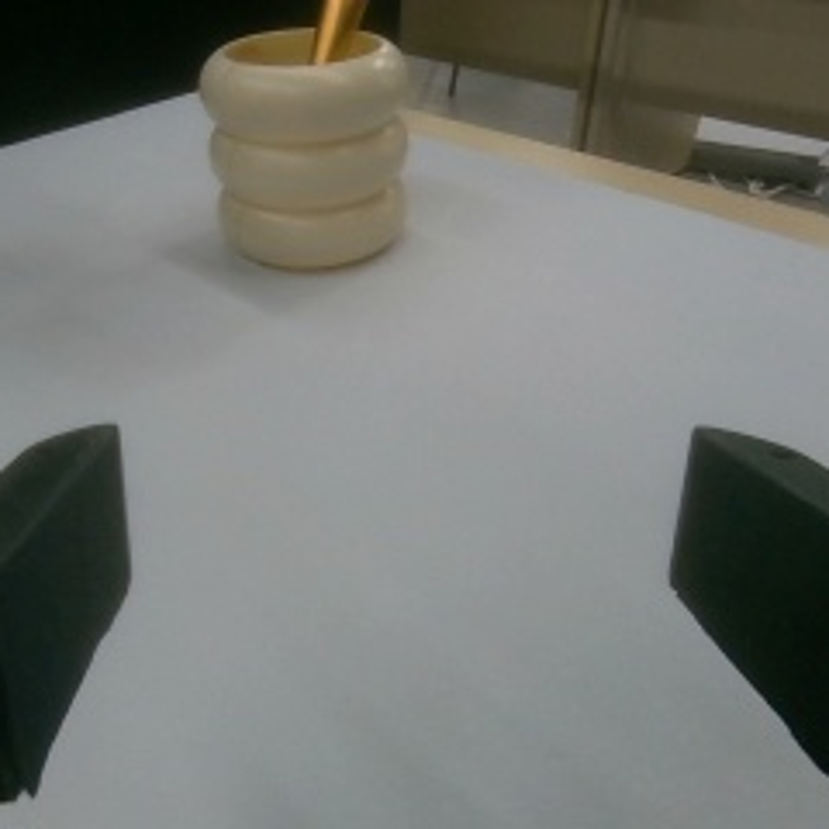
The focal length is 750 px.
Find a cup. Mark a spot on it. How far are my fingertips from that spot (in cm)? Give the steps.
Where the fingertips would meet: at (389, 458), depth ≈ 11.2 cm
Cup: at (309, 143), depth ≈ 34.8 cm
Ahead = object depth - fingertip depth = 34.8 - 11.2 = 23.6 cm
Right of the fingertips ≈ -1.9 cm
Down from the fingertips ≈ -13.2 cm
Distance = √(ahead² + right² + down²) = √(23.6² + (-1.9)² + (-13.2)²) = 27.1 cm
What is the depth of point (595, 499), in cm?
25.6
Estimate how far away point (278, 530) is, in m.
0.252
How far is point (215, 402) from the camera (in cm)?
30.9
